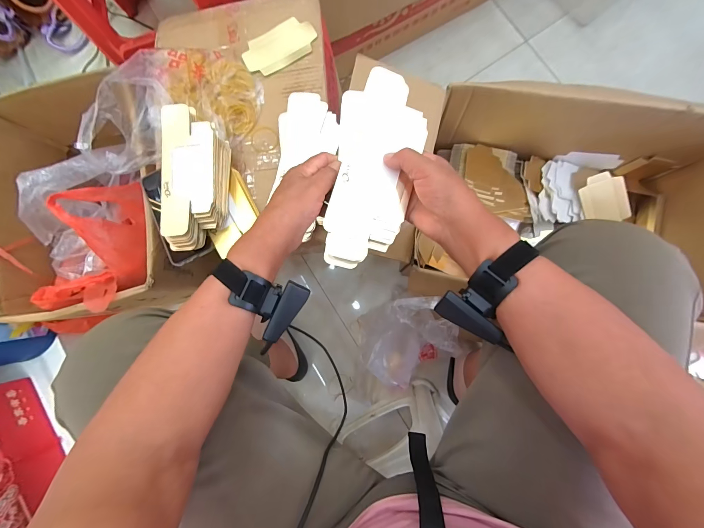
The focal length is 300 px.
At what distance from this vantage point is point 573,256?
0.30 meters

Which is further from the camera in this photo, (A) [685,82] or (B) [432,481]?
(A) [685,82]

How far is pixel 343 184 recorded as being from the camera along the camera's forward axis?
1.148 ft

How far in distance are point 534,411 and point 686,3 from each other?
115.6cm

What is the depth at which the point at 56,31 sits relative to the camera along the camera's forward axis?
89.9 cm

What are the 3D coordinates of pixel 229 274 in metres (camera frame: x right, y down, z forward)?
(-0.122, 0.010, 0.298)

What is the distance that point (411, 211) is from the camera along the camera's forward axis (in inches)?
14.38

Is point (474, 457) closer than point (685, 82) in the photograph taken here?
Yes

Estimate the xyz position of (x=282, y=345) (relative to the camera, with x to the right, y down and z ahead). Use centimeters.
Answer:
(-14.7, 17.2, 63.1)

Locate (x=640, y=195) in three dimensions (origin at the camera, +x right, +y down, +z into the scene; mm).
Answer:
(662, -158, 689)

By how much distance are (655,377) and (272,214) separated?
34.5 centimetres

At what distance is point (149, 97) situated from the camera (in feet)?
1.65

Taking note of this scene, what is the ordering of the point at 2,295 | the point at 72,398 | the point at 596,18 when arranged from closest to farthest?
the point at 72,398 → the point at 2,295 → the point at 596,18

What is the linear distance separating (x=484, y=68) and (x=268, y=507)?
39.77 inches

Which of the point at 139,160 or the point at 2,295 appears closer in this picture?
the point at 139,160

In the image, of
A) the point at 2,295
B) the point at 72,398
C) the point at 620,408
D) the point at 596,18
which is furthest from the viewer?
the point at 596,18

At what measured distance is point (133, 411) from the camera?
23.4 centimetres

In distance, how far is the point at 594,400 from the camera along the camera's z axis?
233 mm

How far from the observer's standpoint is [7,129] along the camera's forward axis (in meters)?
0.62

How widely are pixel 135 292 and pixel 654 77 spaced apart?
52.88 inches

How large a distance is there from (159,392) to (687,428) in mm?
381

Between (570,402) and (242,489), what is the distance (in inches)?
13.09

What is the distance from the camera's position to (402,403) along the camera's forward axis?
0.65m
